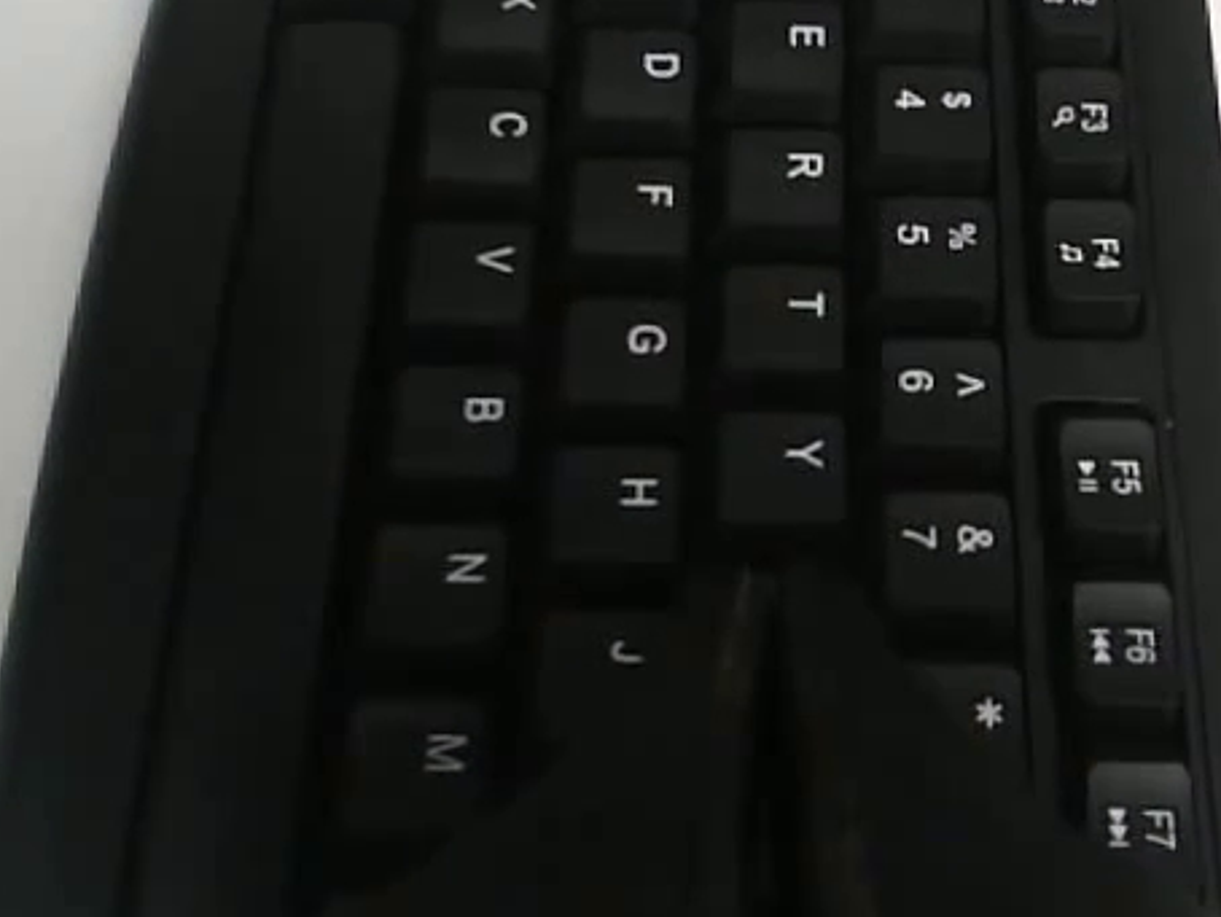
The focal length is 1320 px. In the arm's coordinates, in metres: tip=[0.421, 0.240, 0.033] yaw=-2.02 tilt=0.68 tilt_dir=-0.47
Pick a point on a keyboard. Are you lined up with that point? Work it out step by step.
Keyboard: at (660, 200)
Going straight down, the gripper lands at: (754, 739)
Gap right in the picture ~ -0.012 m
Gap up in the picture ~ 0.064 m
Picture right, in the arm's axes = (cos(yaw), sin(yaw)) = (cos(-2.02), sin(-2.02)) = (-0.434, -0.901)
Picture up, in the arm's axes = (-sin(yaw), cos(yaw)) = (0.901, -0.434)
Move = gap right * picture right + gap up * picture up = -0.012 * (-0.434, -0.901) + 0.064 * (0.901, -0.434) = (0.063, -0.017) m
New position = tip + move = (0.421, 0.240) + (0.063, -0.017) = (0.484, 0.223) m
Length of the move = sqrt(0.063**2 + (-0.017)**2) = 0.065 m
Lined up (within 0.02 m)? 0.065 >= 0.02, so no
